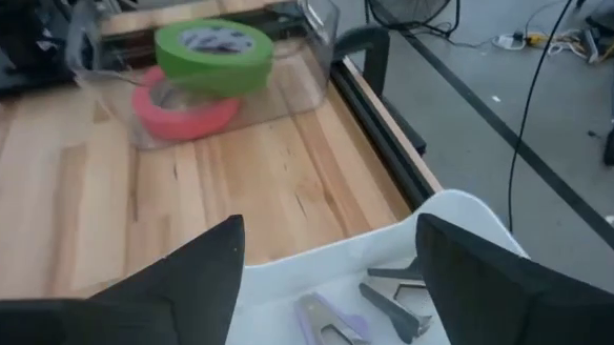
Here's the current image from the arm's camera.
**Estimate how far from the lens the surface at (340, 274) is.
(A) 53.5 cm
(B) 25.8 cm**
(B) 25.8 cm

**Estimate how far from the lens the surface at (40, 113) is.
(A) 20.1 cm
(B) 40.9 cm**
(B) 40.9 cm

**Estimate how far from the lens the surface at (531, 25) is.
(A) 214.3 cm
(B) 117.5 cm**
(A) 214.3 cm

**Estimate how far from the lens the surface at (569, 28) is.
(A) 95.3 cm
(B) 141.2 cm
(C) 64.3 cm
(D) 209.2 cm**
(D) 209.2 cm

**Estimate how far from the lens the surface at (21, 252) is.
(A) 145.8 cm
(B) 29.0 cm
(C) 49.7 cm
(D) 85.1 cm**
(B) 29.0 cm

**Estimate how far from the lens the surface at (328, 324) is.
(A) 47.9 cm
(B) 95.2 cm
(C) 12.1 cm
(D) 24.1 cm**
(D) 24.1 cm

